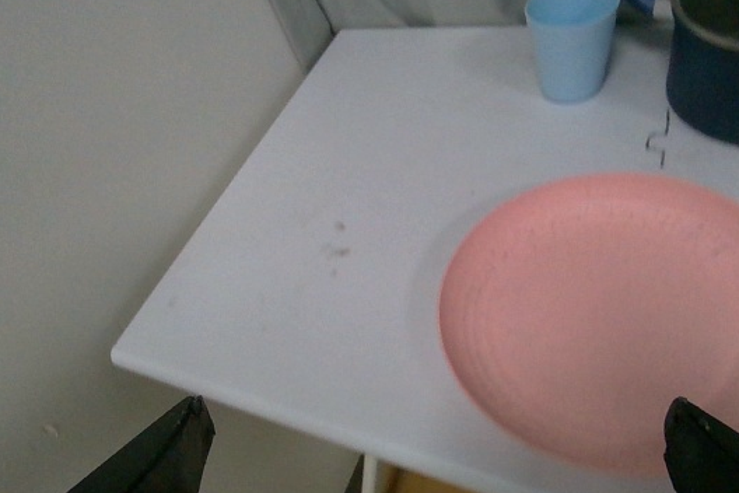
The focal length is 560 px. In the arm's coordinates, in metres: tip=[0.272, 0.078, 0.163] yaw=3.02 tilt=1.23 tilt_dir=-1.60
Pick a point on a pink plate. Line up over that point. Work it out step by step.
Pink plate: at (622, 318)
Where the gripper would land: below the image
Error right in the image ≈ 0.106 m
Error up in the image ≈ 0.179 m
Image right, in the arm's axes = (cos(yaw), sin(yaw)) = (cos(3.02), sin(3.02)) = (-0.993, 0.121)
Image up, in the arm's axes = (-sin(yaw), cos(yaw)) = (-0.121, -0.993)
Move = error right × image right + error up × image up = 0.106 × (-0.993, 0.121) + 0.179 × (-0.121, -0.993) = (-0.127, -0.165) m
New position = tip + move = (0.272, 0.078) + (-0.127, -0.165) = (0.145, -0.087) m
Length of the move = √((-0.127)² + (-0.165)²) = 0.208 m
Already lined up (within 0.02 m)? 0.208 ≥ 0.02, so no
